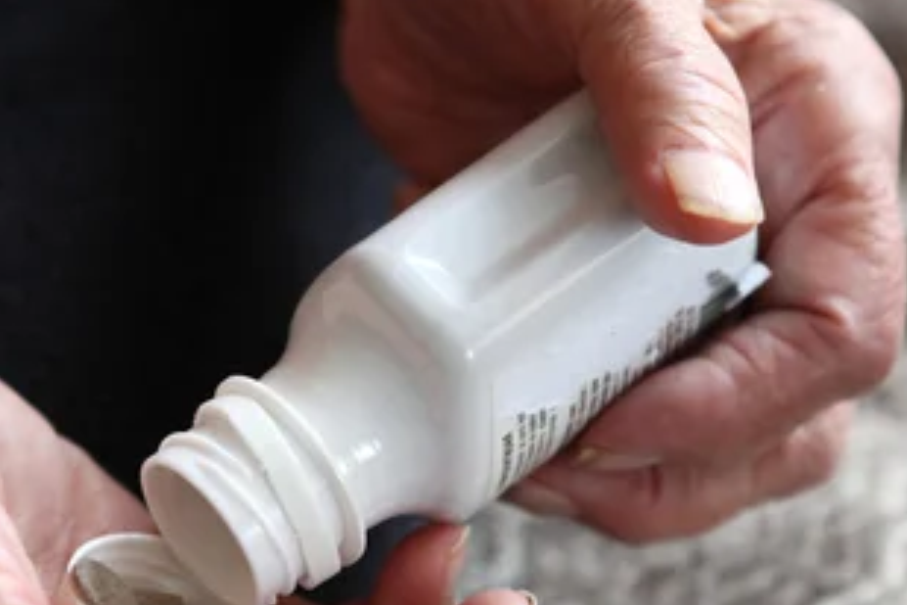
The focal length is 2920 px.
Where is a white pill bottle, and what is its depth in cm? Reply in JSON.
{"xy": [441, 362], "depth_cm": 45.0}
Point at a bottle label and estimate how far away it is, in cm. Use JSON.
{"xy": [597, 392], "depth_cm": 47.6}
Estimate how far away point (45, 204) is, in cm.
56.3
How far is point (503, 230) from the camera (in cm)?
46.2
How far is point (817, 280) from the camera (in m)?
0.51
